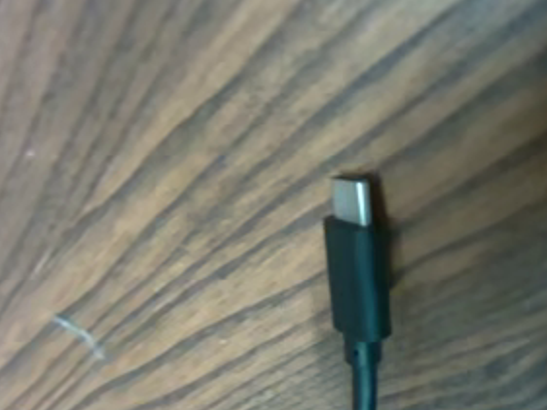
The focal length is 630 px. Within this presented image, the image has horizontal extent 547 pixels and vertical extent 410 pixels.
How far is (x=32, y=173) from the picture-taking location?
0.503 feet

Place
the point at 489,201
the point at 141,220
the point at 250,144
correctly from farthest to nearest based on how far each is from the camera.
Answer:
the point at 141,220
the point at 250,144
the point at 489,201

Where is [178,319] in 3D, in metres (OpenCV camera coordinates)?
(-0.021, 0.026, 0.148)

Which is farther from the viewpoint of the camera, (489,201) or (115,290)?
(115,290)

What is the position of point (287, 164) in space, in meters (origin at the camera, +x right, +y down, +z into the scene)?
(0.003, -0.007, 0.113)

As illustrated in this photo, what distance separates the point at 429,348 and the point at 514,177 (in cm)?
3.8

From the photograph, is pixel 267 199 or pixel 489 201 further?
pixel 267 199

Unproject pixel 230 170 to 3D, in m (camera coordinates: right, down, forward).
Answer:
(-0.007, -0.006, 0.120)

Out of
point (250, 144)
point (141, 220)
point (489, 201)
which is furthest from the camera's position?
point (141, 220)

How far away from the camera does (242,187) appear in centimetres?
12.1

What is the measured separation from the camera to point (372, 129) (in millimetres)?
100

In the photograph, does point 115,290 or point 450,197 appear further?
point 115,290

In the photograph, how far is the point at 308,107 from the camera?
0.346 feet

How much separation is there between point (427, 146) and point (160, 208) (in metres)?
0.061

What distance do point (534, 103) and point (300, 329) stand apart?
0.066m

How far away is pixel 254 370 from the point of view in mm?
141

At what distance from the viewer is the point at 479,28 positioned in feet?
0.277

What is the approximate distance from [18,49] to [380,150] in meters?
0.078

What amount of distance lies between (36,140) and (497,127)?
100 millimetres

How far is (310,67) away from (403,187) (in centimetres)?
2.4

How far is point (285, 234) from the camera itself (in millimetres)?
120

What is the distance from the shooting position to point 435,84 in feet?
0.299

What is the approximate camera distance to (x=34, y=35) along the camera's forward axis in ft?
0.439
